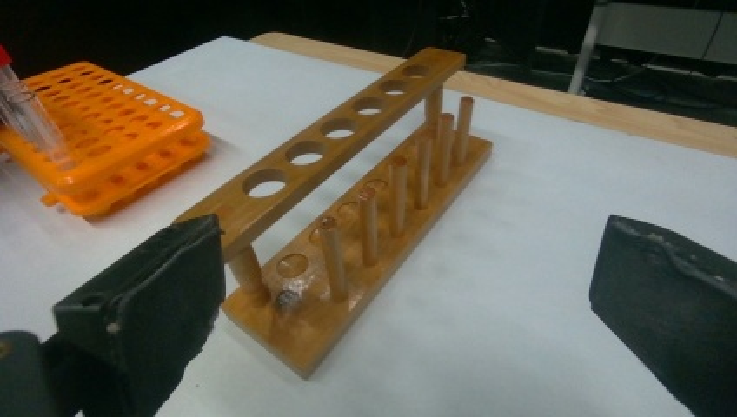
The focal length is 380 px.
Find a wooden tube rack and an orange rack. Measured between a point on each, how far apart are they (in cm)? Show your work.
Wooden tube rack: at (303, 296), depth ≈ 22.2 cm
Orange rack: at (136, 138), depth ≈ 31.5 cm
Difference in the image plane ≈ 19.1 cm
Depth difference = 31.5 − 22.2 = 9.3 cm
Total distance = √(difference in the image plane² + depth difference²) = √(19.1² + 9.3²) = 21.2 cm
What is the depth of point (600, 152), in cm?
32.9
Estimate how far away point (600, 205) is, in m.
0.280
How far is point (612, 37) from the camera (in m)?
1.412
